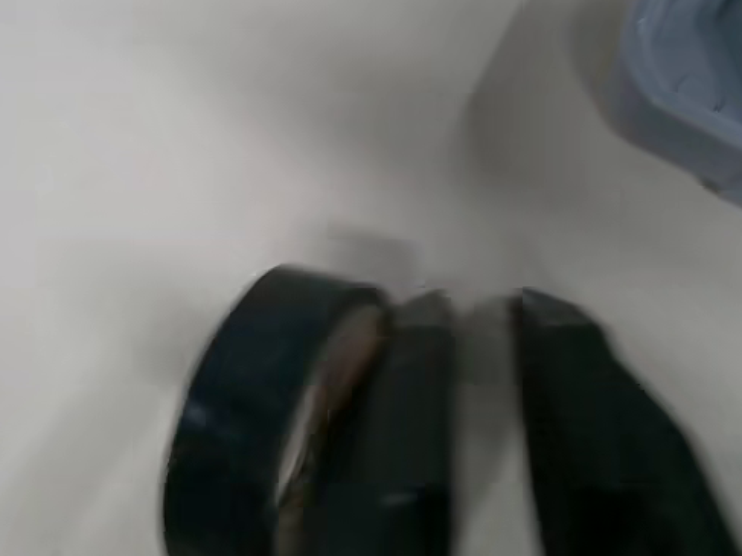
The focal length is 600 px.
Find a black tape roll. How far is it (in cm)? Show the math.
Location: (288, 358)
Edges: (188, 394), (320, 446)
Size in the image = √((320 − 188)² + (446 − 394)²) = 142 px
True size ≈ 1.7 cm
Depth = focal length × true size / size in the image = 600 × 1.7 / 142 = 7.2 cm
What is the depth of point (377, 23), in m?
0.11
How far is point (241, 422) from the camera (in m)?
0.07
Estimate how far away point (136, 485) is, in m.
0.09
